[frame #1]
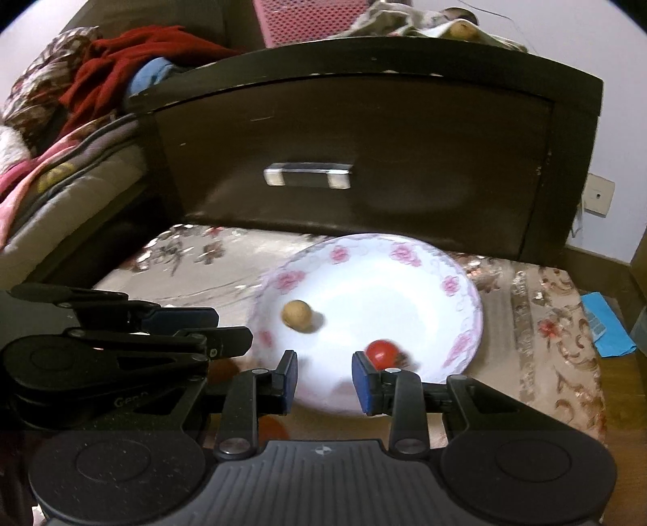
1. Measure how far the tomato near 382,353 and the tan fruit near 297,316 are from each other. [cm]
7.8 cm
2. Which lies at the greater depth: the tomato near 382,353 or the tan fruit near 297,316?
the tan fruit
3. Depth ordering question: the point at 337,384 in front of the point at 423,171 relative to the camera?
yes
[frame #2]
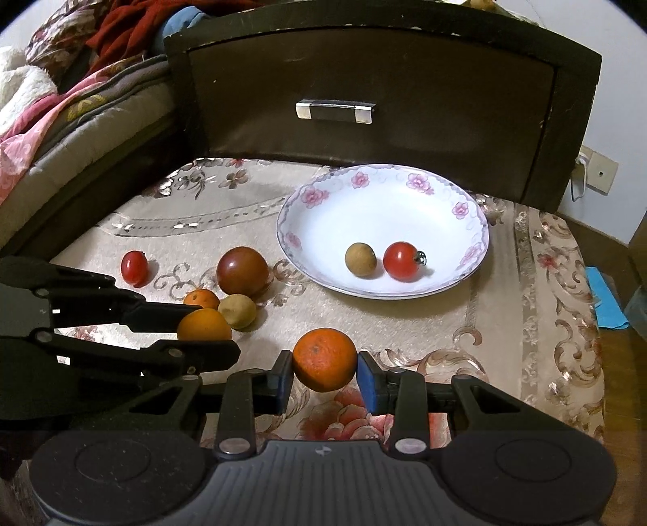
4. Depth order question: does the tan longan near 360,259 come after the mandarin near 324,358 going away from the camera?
yes
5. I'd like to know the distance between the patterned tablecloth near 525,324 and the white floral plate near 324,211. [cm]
21.2 cm
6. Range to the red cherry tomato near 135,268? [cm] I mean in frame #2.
25.0 cm
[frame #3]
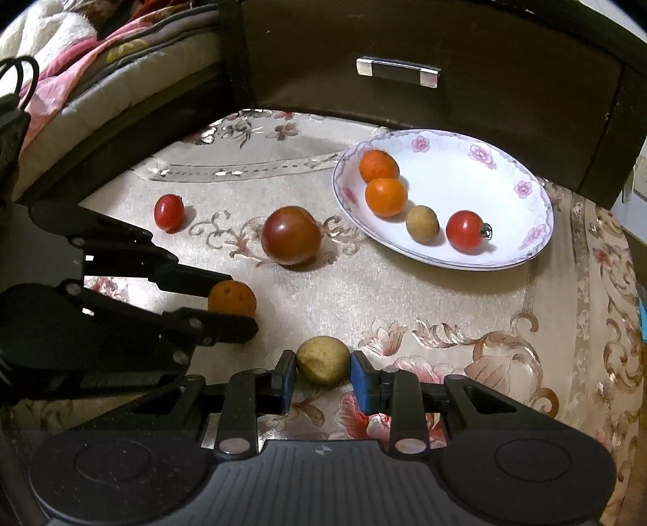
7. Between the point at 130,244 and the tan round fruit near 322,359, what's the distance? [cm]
12.6 cm
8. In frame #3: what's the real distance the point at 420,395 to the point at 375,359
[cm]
9.3 cm
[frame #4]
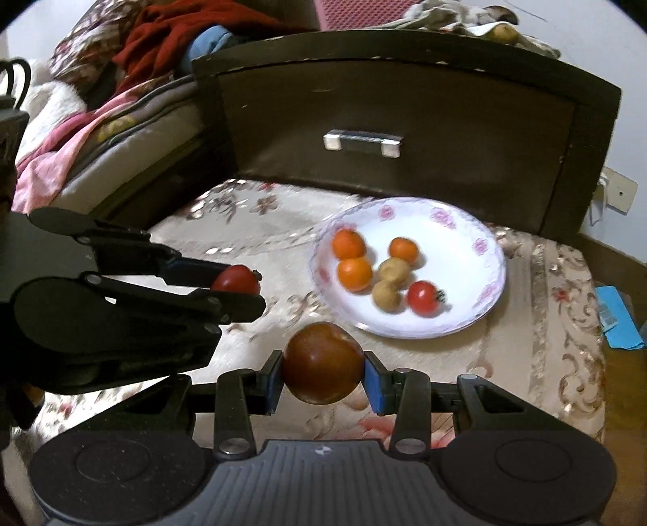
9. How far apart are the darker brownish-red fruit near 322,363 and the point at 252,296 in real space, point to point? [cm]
7.0 cm
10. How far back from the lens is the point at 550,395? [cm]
17.7 cm
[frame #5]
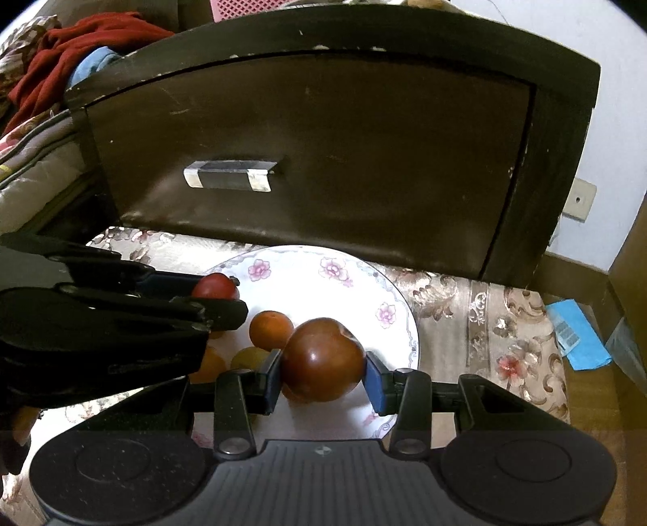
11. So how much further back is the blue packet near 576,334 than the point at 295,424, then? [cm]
34.1 cm
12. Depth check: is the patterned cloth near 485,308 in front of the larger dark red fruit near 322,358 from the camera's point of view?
no
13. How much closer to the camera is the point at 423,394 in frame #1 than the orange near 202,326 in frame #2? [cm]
7.9 cm
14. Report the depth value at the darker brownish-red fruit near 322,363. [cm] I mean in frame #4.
11.7 cm
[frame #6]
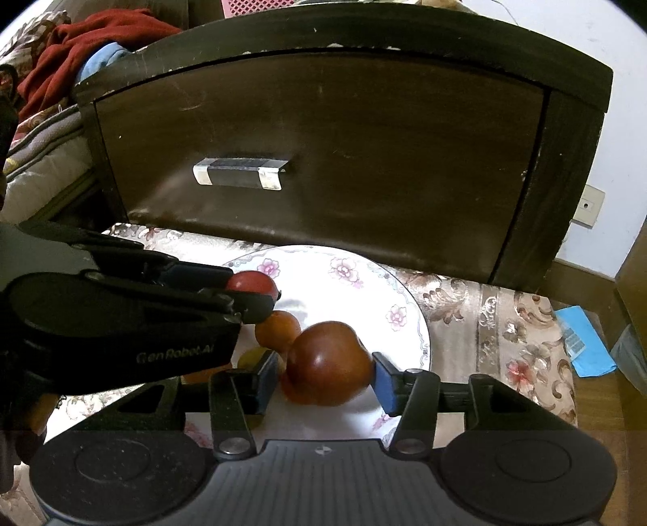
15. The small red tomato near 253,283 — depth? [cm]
17.7 cm
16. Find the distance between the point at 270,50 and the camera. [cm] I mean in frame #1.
21.3 cm
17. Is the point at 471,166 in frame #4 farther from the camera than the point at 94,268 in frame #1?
no
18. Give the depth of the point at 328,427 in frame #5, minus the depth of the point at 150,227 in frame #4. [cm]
-23.7 cm
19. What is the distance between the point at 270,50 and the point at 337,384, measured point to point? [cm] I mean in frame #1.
29.6 cm
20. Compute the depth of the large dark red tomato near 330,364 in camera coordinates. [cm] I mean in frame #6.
11.7 cm
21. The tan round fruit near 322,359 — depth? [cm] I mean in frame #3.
13.4 cm
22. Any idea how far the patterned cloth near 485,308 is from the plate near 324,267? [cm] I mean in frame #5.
13.7 cm
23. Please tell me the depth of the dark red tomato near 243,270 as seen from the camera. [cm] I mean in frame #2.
21.9 cm
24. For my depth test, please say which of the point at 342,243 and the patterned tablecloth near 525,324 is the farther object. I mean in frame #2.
the point at 342,243
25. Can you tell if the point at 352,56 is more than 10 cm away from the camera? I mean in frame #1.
yes
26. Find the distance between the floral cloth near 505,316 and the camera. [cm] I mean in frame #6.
21.2 cm
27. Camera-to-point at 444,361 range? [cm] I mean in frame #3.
16.3 cm
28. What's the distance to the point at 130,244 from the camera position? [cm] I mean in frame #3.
14.6 cm
